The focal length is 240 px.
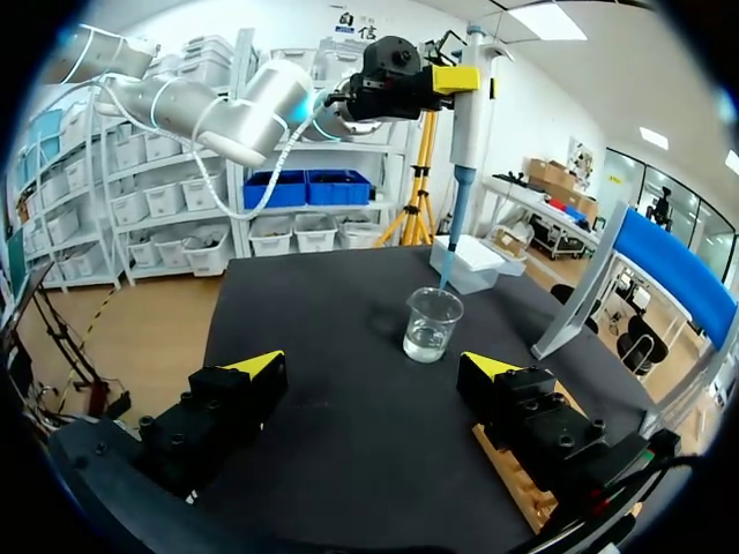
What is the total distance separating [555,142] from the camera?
8.436ft

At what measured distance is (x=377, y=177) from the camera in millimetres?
2147

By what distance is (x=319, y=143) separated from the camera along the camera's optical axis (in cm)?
133.2

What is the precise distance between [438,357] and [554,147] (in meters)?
4.05

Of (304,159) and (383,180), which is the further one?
(383,180)

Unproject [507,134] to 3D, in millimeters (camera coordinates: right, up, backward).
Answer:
(1612, 1637, -2303)

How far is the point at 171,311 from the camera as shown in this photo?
121.5 cm

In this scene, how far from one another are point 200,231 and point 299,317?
5.703 feet

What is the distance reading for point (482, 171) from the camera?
247.7 cm

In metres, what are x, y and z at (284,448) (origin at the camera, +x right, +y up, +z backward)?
(-0.090, -0.179, -0.183)

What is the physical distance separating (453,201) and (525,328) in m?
2.41

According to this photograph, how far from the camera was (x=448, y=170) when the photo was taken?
7.617 feet

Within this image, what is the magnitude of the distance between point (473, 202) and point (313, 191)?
2009 millimetres

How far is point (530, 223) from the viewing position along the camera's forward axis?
2.81 meters

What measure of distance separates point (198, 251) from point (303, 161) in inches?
44.69

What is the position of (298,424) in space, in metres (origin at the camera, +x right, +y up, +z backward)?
(-0.080, -0.164, -0.211)

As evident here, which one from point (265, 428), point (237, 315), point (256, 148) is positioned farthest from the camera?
point (237, 315)

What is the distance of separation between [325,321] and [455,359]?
19.8 centimetres

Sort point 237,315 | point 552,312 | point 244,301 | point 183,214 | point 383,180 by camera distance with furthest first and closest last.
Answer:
point 383,180 → point 183,214 → point 552,312 → point 244,301 → point 237,315

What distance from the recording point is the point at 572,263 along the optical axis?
263.1 cm

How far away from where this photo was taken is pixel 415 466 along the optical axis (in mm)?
181

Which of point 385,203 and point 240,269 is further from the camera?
point 385,203

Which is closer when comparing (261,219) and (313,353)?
(313,353)
